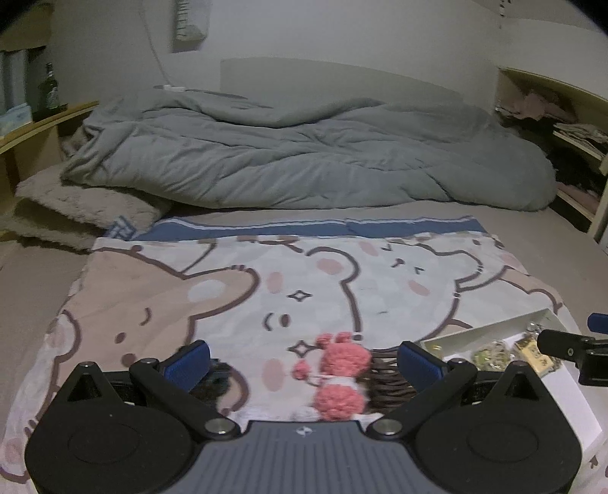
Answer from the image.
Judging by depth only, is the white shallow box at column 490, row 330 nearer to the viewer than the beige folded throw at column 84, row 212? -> yes
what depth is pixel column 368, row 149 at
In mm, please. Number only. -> 804
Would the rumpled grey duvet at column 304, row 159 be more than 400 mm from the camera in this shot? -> yes
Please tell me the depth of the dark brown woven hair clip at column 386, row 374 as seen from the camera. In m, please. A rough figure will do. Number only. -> 0.31
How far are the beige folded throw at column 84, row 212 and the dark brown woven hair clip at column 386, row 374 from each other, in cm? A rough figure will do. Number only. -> 67
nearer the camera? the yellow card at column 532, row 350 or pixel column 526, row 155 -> yellow card at column 532, row 350
